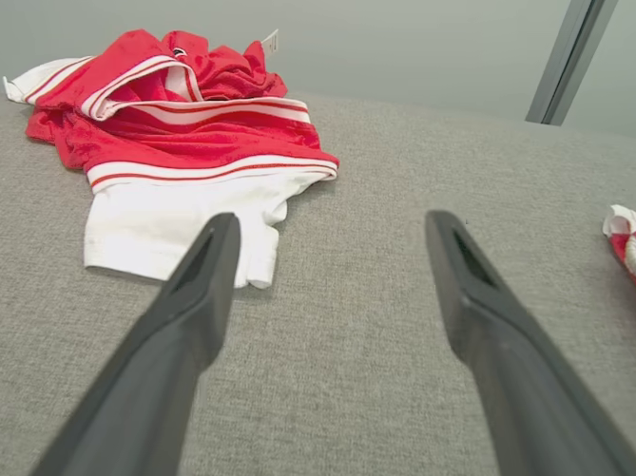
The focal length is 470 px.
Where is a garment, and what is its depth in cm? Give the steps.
Position in the image: (164, 115)
Edge pixels: (93, 203), (305, 105)
Span in pixels = sqrt((305 - 93)^2 + (203 - 105)^2) = 234 px
True span: about 15.9 cm
Depth = focal length * true span / span in pixels = 470 * 15.9 / 234 = 31.9 cm
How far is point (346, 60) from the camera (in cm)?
72.5
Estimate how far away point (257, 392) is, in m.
0.190
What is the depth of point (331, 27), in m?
0.698
